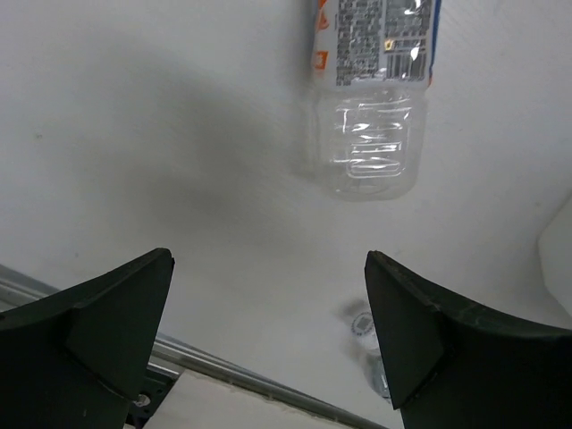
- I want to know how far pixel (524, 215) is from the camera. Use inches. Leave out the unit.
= 11.7
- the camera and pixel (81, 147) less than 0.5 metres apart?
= yep
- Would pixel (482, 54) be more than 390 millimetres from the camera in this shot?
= nope
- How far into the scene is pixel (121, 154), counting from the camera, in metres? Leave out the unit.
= 0.263
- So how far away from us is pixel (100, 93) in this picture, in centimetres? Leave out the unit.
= 24.2
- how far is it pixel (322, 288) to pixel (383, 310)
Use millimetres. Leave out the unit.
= 208
